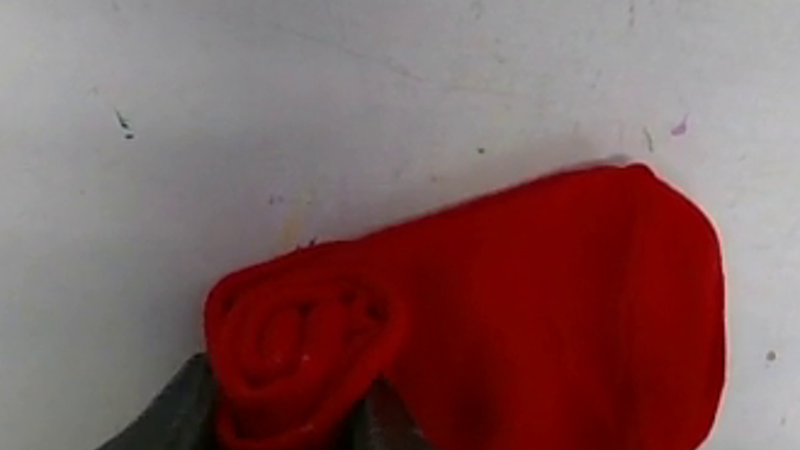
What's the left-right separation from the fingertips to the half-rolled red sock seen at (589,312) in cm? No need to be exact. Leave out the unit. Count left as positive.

-5

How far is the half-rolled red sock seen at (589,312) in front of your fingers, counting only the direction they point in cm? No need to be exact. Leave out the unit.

2

